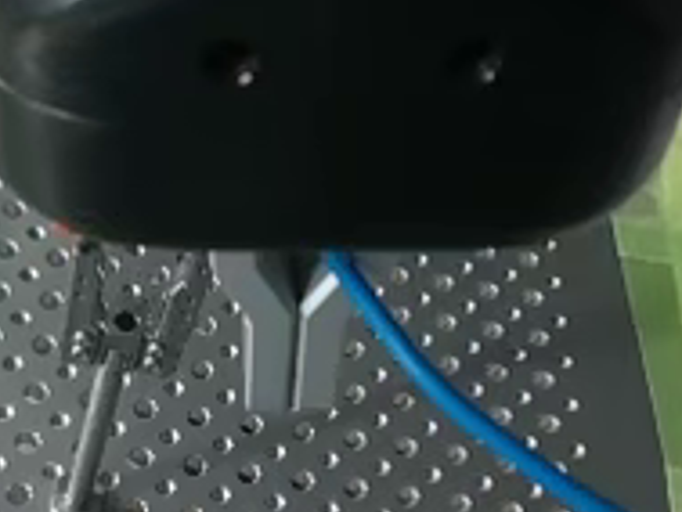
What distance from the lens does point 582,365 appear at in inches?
18.23

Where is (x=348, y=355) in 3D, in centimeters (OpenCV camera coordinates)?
(0.3, 3.9, 43.3)

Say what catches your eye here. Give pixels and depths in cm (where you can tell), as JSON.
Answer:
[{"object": "upright post", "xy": [95, 420], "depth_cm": 30.5}, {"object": "cable", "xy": [586, 502]}]

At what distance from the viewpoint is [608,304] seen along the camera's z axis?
0.487 m

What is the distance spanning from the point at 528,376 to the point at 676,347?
7.4cm

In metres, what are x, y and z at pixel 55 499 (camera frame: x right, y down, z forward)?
(-0.097, 0.083, 0.361)

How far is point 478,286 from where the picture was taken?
47.1cm

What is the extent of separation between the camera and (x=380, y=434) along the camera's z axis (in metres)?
0.415

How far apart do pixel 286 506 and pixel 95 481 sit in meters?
0.069

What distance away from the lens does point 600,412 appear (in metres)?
0.452

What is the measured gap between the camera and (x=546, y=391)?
45.0cm

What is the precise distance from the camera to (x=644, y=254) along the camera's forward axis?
511mm

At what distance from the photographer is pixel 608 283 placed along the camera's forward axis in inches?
19.43

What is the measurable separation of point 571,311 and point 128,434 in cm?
20.1

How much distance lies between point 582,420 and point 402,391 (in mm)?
75
